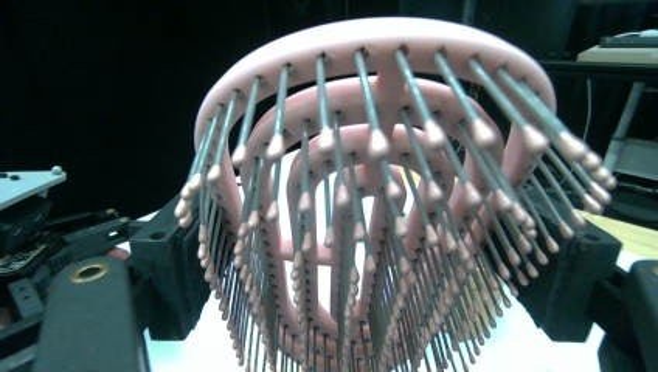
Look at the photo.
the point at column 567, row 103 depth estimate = 1417 mm
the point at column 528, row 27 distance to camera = 1360 mm
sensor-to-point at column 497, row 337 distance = 271 mm
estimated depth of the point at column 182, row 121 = 1141 mm
